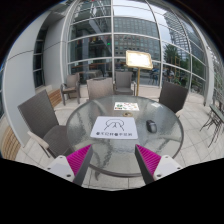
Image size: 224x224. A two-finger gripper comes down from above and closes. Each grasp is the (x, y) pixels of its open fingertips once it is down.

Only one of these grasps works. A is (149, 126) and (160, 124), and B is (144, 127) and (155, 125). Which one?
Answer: B

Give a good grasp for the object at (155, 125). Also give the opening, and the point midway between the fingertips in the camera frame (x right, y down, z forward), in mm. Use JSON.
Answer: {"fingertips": [[146, 126], [157, 128]], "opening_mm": 77, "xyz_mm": [251, 103, 512]}

